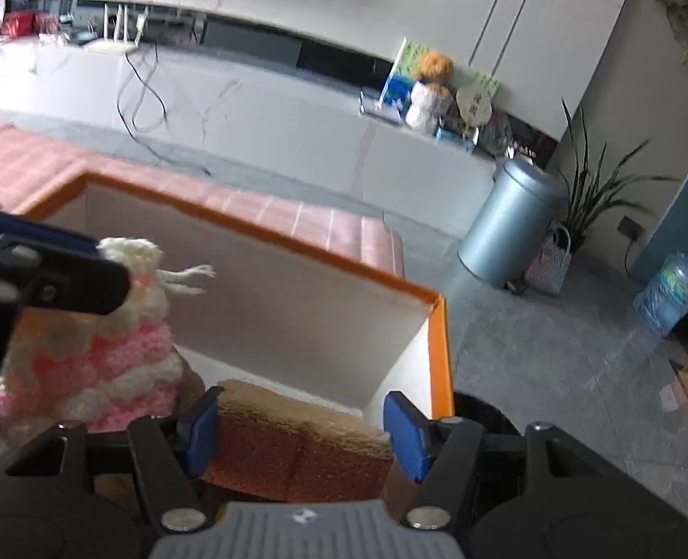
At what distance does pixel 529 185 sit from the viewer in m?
1.202

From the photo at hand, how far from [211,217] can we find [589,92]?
180.3 centimetres

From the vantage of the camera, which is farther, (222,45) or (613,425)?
(222,45)

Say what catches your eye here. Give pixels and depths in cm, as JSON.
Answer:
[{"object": "white TV bench", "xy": [203, 97], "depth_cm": 128.7}]

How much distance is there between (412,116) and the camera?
1424mm

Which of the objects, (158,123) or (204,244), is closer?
(204,244)

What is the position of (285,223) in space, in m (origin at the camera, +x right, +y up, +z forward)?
(-0.062, 0.060, 0.442)

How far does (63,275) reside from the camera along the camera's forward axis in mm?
96

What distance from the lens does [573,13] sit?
1.206m

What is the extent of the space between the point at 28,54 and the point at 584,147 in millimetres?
2332

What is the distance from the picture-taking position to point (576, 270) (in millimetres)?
1811

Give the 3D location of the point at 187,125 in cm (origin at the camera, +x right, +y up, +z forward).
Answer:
(-54.6, 55.9, 134.6)

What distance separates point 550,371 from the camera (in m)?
1.129

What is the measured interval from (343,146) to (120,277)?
4.411 ft

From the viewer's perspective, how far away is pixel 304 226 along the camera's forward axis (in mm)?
450

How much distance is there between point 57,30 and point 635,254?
3021mm

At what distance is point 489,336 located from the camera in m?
1.155

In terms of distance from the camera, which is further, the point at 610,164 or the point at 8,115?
the point at 610,164
